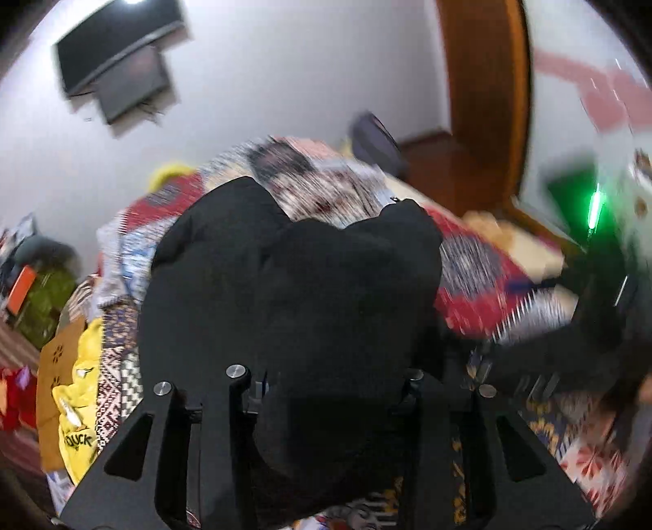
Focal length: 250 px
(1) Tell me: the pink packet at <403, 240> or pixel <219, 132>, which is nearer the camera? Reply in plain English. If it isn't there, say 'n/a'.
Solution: n/a
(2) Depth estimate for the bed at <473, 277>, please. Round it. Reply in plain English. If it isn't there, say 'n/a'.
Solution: Looking through the camera, the bed at <473, 277> is about 0.28 meters away.
